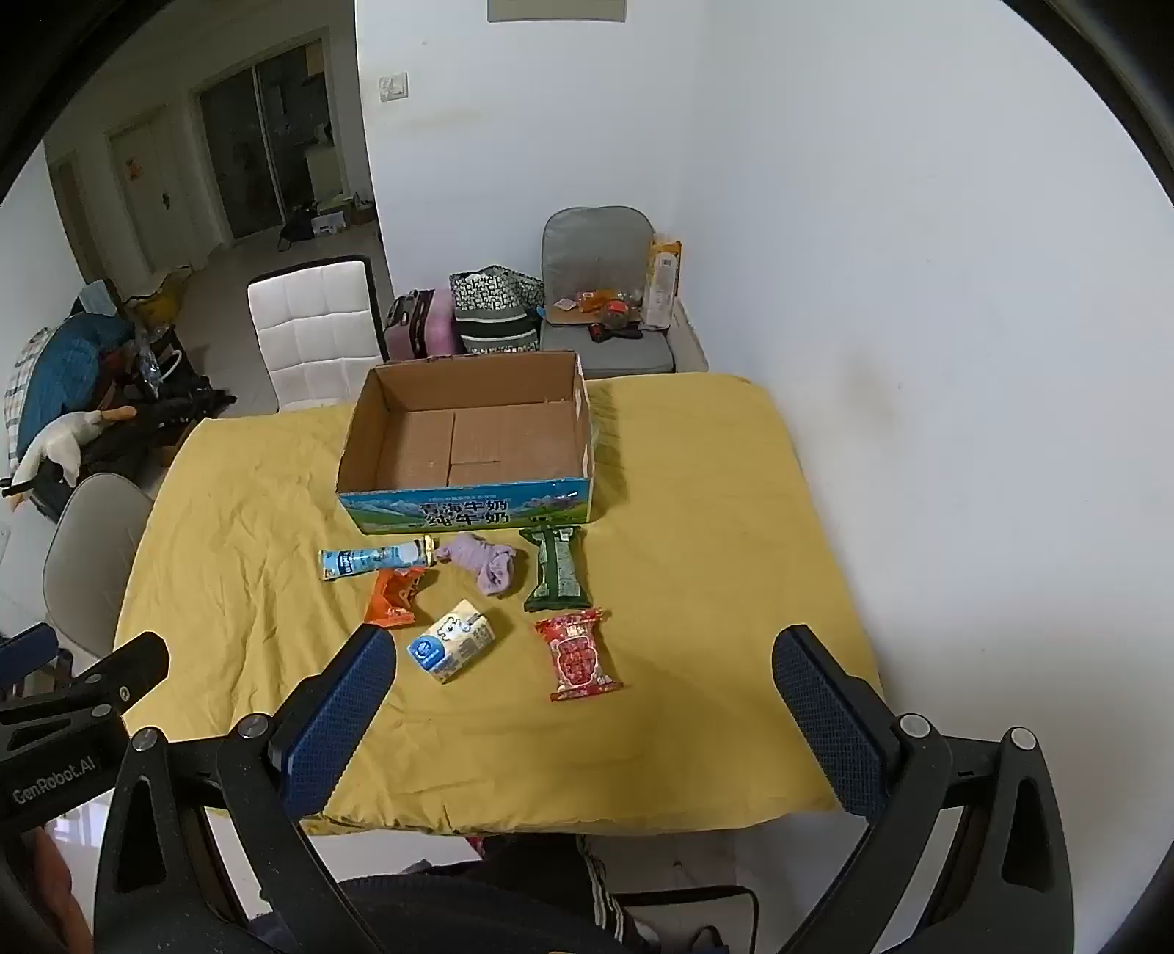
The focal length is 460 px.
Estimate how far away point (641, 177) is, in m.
1.139
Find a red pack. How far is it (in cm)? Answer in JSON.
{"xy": [579, 657], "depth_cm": 49.1}
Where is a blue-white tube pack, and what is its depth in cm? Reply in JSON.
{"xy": [370, 561], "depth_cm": 55.4}
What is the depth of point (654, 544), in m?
0.591
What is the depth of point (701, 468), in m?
0.662
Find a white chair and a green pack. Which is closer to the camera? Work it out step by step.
White chair: pixel (316, 330), depth ~ 100.2 cm
Green pack: pixel (557, 579), depth ~ 53.7 cm
Comparison: 53.7 < 100.2
Closer: green pack
